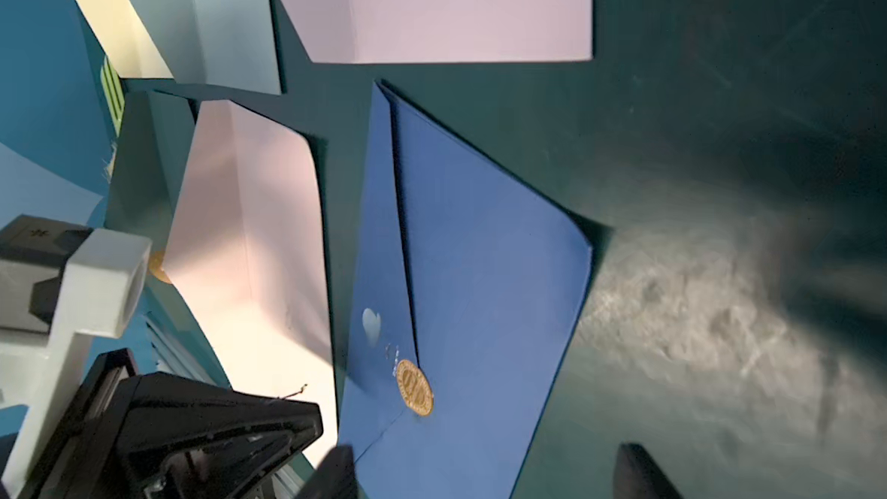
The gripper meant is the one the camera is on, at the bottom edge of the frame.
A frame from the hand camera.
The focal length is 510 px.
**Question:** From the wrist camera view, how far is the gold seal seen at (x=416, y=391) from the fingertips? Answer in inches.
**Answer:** 5.4 in in a straight line.

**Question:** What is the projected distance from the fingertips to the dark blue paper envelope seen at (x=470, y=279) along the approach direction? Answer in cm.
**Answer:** Roughly 8.8 cm.

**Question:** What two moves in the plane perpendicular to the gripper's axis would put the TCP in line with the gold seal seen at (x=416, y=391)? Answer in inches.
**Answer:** To line the gripper up with the gold seal seen at (x=416, y=391) in its own frame, it should move 1.1 in to the left and 3.4 in down.

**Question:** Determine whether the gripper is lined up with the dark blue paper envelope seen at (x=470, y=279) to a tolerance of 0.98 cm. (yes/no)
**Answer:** No

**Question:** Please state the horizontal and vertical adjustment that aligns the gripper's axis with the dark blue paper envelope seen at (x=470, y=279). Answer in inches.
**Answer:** It's 0.1 in to the left and 0.8 in down in the gripper's frame.

